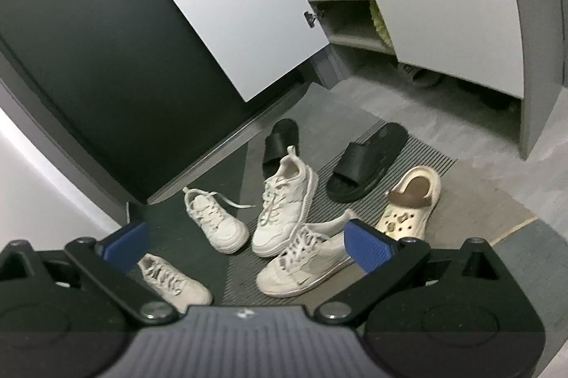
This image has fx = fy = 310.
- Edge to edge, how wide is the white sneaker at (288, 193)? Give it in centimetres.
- Best guess: 12.2 centimetres.
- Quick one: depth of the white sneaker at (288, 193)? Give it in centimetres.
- I'd say 75.3 centimetres.
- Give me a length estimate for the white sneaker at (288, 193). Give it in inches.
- Roughly 10.5 inches.
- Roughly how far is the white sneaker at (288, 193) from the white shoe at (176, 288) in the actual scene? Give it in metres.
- Straight line: 0.387 metres.
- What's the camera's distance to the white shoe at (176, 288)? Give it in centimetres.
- Around 73.7 centimetres.
